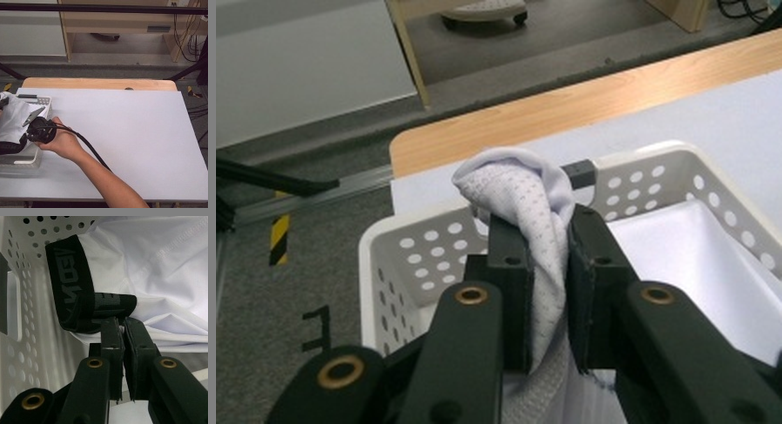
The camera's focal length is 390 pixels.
For this image, determine the depth of the spot at pixel (636, 163).
234 mm
Looking at this photo, is the spot at pixel (367, 221) or the spot at pixel (490, 89) farther from where the picture was taken?
the spot at pixel (490, 89)
Distance of the spot at pixel (740, 70) from camera < 220 mm? Yes or no?
no
Judge whether the spot at pixel (643, 313) lies more than 37 mm away from the camera. Yes or no?
yes
What's the depth to the spot at pixel (298, 142)?
1361 mm
Tell me how far into the scene the spot at pixel (710, 73) sits, measured from the camera.
443 mm
